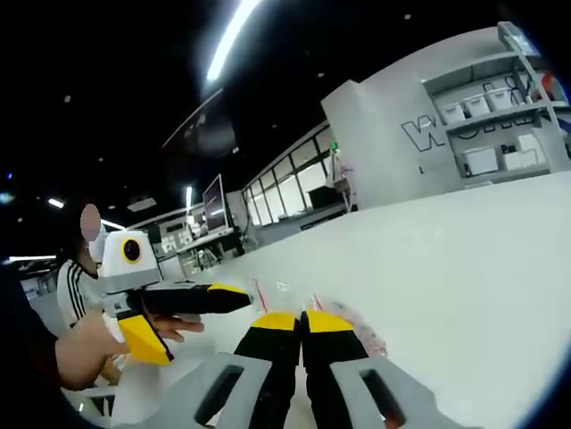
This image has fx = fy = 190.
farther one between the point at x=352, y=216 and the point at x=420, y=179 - the point at x=420, y=179
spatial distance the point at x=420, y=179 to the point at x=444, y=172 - 382 mm
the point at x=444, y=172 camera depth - 1882 mm
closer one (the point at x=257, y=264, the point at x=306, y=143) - the point at x=257, y=264
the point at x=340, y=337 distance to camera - 75 mm
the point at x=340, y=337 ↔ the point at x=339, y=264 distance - 306 mm
